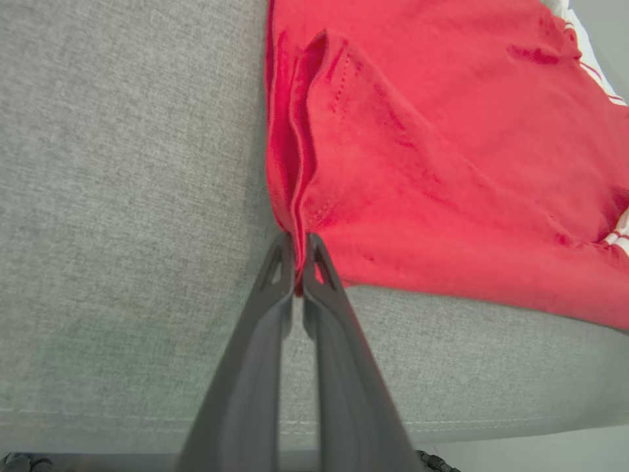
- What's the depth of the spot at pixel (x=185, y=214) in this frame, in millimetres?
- Around 111 millimetres.
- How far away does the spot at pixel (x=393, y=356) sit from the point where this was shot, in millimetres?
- 158 millimetres.
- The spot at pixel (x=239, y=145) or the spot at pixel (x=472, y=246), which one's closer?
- That's the spot at pixel (x=239, y=145).
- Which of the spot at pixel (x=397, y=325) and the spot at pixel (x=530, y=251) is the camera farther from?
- The spot at pixel (x=530, y=251), it's more distant.
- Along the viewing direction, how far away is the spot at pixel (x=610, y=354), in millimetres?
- It's about 278 millimetres away.
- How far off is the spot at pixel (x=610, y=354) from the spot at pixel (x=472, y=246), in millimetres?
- Roughly 216 millimetres in a straight line.
